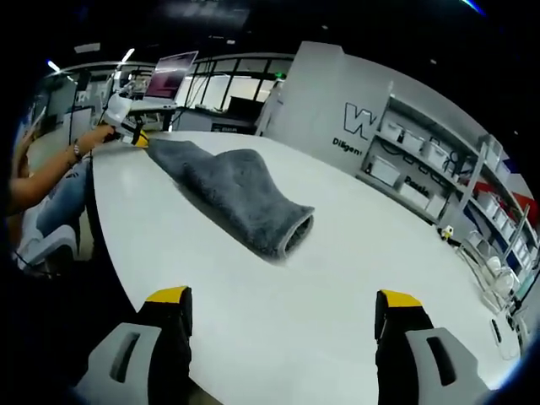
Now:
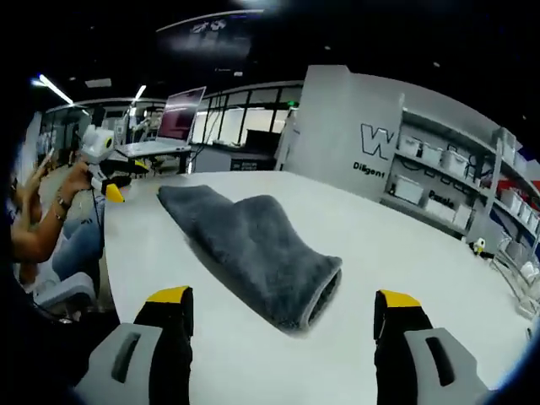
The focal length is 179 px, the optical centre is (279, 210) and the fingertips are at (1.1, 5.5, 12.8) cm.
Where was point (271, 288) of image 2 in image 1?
[252, 223]
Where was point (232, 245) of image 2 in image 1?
[216, 185]
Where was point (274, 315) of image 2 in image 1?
[255, 242]
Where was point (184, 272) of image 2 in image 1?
[172, 211]
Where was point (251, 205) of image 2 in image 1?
[235, 155]
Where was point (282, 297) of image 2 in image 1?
[262, 229]
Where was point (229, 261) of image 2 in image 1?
[216, 197]
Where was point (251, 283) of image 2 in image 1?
[235, 216]
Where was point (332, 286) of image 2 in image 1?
[304, 228]
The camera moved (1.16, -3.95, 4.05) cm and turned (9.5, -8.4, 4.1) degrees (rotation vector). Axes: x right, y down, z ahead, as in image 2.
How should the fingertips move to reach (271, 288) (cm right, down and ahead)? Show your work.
Match in image 1: (252, 223)
Lens distortion: too large to triangulate
Depth ~ 22.0 cm
Right of the camera ~ -1.0 cm
Down from the camera ~ 10.4 cm
From the fingertips = (right, down, depth) - fingertips = (-1.0, 10.4, 22.0) - (1.1, 5.5, 12.8) = (-2.1, 4.9, 9.2) cm
Between the fingers? no
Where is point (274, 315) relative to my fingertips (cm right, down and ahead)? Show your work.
Match in image 1: (255, 242)
Lens distortion: too large to triangulate
Depth ~ 18.3 cm
Right of the camera ~ -0.5 cm
Down from the camera ~ 12.3 cm
From the fingertips = (right, down, depth) - fingertips = (-0.5, 12.3, 18.3) - (1.1, 5.5, 12.8) = (-1.6, 6.8, 5.5) cm
Between the fingers? no
